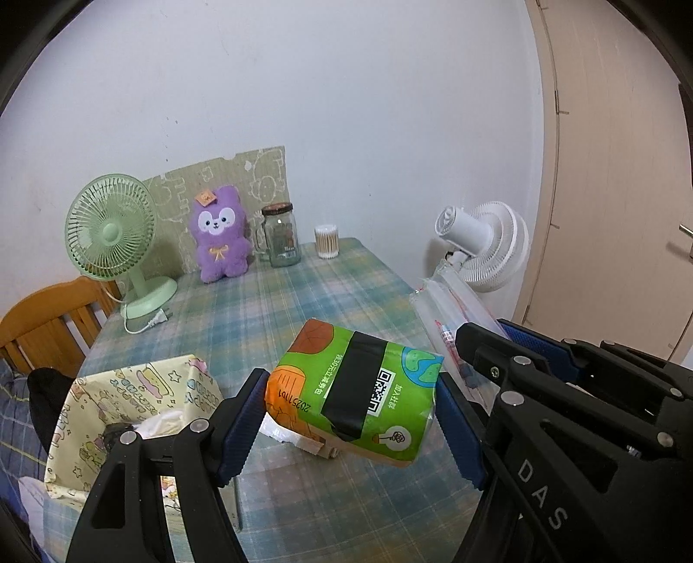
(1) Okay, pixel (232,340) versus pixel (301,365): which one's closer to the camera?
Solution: Pixel (301,365) is closer.
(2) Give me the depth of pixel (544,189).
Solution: About 84.3 centimeters from the camera.
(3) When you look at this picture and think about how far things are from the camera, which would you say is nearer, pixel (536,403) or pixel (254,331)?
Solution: Pixel (536,403).
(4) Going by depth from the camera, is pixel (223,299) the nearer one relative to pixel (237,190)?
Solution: yes
